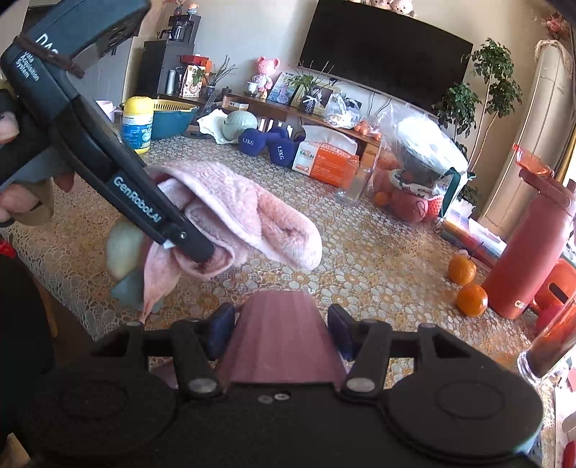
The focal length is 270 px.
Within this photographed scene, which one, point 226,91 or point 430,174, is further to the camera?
point 226,91

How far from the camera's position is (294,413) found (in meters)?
0.05

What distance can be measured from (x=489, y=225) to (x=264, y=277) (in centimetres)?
169.5

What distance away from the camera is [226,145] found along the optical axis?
0.61 meters

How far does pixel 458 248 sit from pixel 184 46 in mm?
2858

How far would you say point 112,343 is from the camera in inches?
2.77

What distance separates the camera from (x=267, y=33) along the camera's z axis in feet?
5.79

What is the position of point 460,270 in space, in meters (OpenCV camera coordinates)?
(0.284, 0.039, 0.361)

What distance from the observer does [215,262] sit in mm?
182

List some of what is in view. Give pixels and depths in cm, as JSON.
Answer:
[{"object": "ribbed mauve container", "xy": [278, 334], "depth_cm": 10.3}, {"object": "flat-screen television", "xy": [388, 53], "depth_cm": 140.5}]

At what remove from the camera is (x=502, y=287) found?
1.088ft

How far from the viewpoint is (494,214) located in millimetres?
1285

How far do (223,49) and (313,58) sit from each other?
3.160 feet

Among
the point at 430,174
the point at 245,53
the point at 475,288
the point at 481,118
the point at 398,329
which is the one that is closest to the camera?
the point at 398,329

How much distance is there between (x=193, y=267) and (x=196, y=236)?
3.0 centimetres

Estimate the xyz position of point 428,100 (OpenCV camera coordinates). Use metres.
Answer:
(0.976, -0.973, 1.410)

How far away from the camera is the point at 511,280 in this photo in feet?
1.04

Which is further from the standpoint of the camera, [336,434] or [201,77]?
[201,77]
